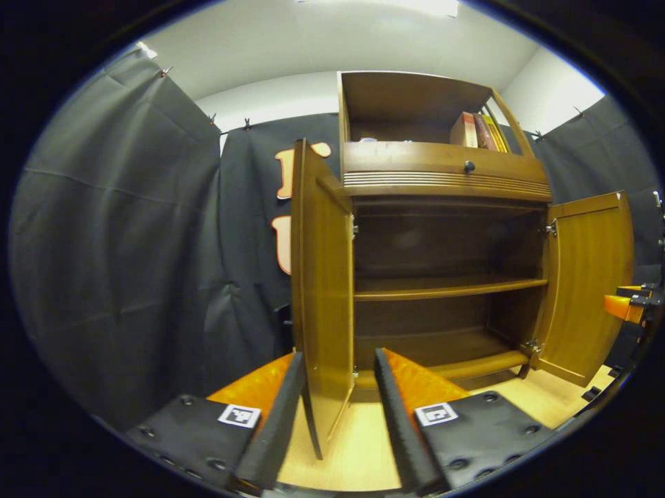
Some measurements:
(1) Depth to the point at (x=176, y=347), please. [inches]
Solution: 23.5
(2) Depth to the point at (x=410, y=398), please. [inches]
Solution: 2.8
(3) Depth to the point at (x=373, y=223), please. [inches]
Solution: 30.1
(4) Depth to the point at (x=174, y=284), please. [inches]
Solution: 26.2
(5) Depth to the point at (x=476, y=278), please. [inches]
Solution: 21.8
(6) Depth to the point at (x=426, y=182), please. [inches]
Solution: 16.8
